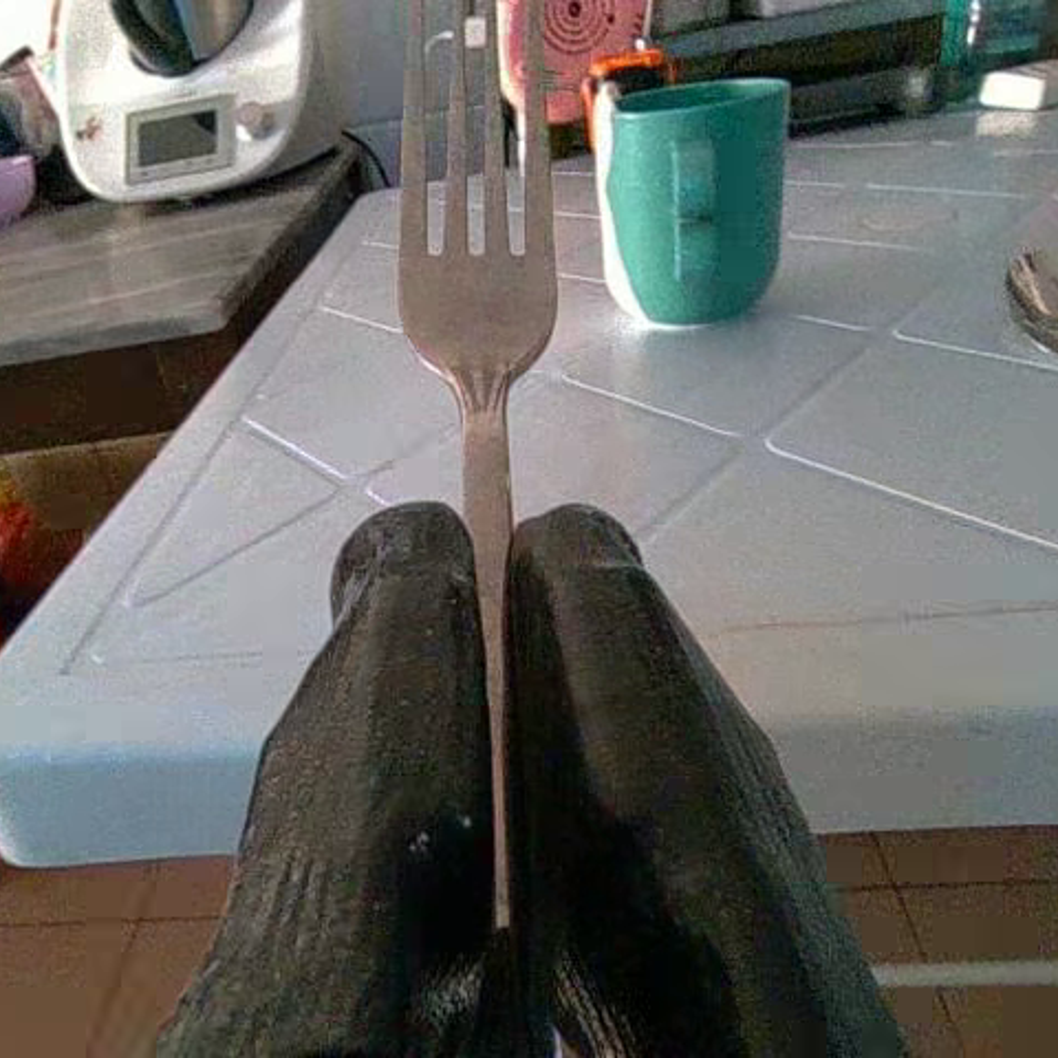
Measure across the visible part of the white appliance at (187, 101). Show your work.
Actual size ≈ 28.7 cm
Opposite edges: (54, 101), (331, 101)
Size in the image = 331 - 54 = 277 px
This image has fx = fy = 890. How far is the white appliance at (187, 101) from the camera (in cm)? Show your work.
Depth = focal length * actual size / size in the image = 890 * 28.7 / 277 = 92.2 cm
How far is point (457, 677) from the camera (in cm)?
6.7
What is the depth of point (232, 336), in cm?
58.8
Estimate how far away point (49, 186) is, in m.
1.070
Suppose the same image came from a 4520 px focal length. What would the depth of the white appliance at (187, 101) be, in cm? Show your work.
Depth = focal length * actual size / size in the image = 4520 * 28.7 / 277 = 468.3 cm
